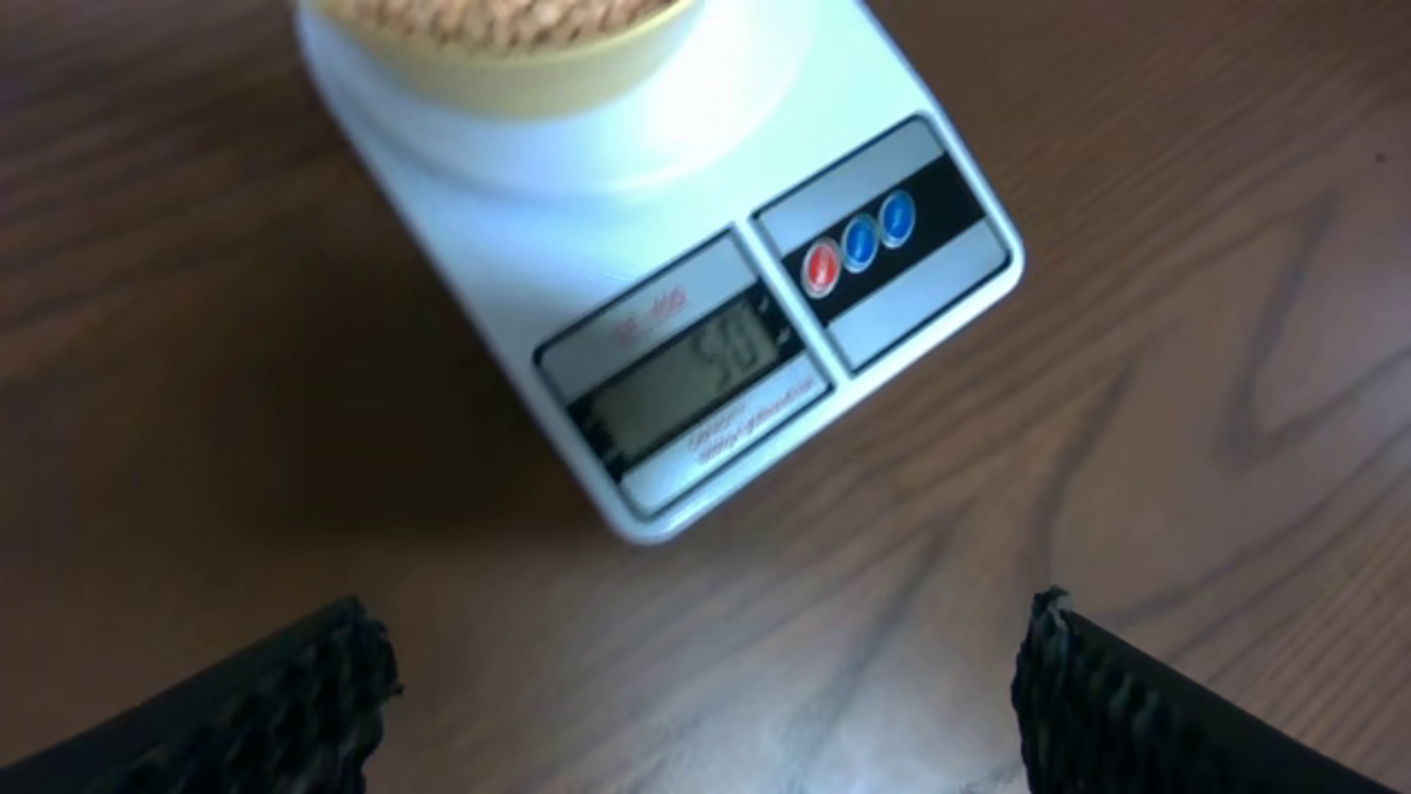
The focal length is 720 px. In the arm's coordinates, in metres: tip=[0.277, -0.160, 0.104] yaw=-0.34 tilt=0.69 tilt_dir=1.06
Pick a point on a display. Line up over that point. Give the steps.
Display: at (713, 360)
Spot straight below the gripper: (652, 601)
Gap right in the picture: about 0.014 m
Gap up in the picture: about 0.066 m
Picture right, in the arm's axes = (cos(yaw), sin(yaw)) = (cos(-0.34), sin(-0.34)) = (0.943, -0.333)
Picture up, in the arm's axes = (-sin(yaw), cos(yaw)) = (0.333, 0.943)
Move = gap right * picture right + gap up * picture up = 0.014 * (0.943, -0.333) + 0.066 * (0.333, 0.943) = (0.035, 0.058) m
Target = tip + move = (0.277, -0.160) + (0.035, 0.058) = (0.312, -0.102) m
Distance to move = sqrt(0.035^2 + 0.058^2) = 0.068 m
Lined up already (within 0.02 m)? 0.068 >= 0.02, so no
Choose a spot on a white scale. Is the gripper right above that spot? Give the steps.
White scale: at (713, 245)
Spot straight below the gripper: (652, 601)
Gap right in the picture: about 0.013 m
Gap up in the picture: about 0.099 m
Picture right, in the arm's axes = (cos(yaw), sin(yaw)) = (cos(-0.34), sin(-0.34)) = (0.943, -0.333)
Picture up, in the arm's axes = (-sin(yaw), cos(yaw)) = (0.333, 0.943)
Move = gap right * picture right + gap up * picture up = 0.013 * (0.943, -0.333) + 0.099 * (0.333, 0.943) = (0.045, 0.089) m
Target = tip + move = (0.277, -0.160) + (0.045, 0.089) = (0.322, -0.071) m
Distance to move = sqrt(0.045^2 + 0.089^2) = 0.100 m
Lined up (within 0.02 m)? 0.100 >= 0.02, so no
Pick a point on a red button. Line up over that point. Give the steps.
Red button: at (825, 256)
Spot straight below the gripper: (652, 601)
Gap right in the picture: about 0.047 m
Gap up in the picture: about 0.098 m
Picture right, in the arm's axes = (cos(yaw), sin(yaw)) = (cos(-0.34), sin(-0.34)) = (0.943, -0.333)
Picture up, in the arm's axes = (-sin(yaw), cos(yaw)) = (0.333, 0.943)
Move = gap right * picture right + gap up * picture up = 0.047 * (0.943, -0.333) + 0.098 * (0.333, 0.943) = (0.077, 0.077) m
Target = tip + move = (0.277, -0.160) + (0.077, 0.077) = (0.354, -0.083) m
Distance to move = sqrt(0.077^2 + 0.077^2) = 0.109 m
Lined up already (within 0.02 m)? 0.109 >= 0.02, so no
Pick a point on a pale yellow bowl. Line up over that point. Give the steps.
Pale yellow bowl: at (541, 84)
Spot straight below the gripper: (652, 601)
Gap right in the picture: about -0.031 m
Gap up in the picture: about 0.112 m
Picture right, in the arm's axes = (cos(yaw), sin(yaw)) = (cos(-0.34), sin(-0.34)) = (0.943, -0.333)
Picture up, in the arm's axes = (-sin(yaw), cos(yaw)) = (0.333, 0.943)
Move = gap right * picture right + gap up * picture up = -0.031 * (0.943, -0.333) + 0.112 * (0.333, 0.943) = (0.008, 0.116) m
Target = tip + move = (0.277, -0.160) + (0.008, 0.116) = (0.285, -0.044) m
Distance to move = sqrt(0.008^2 + 0.116^2) = 0.116 m
Lined up already (within 0.02 m)? 0.116 >= 0.02, so no
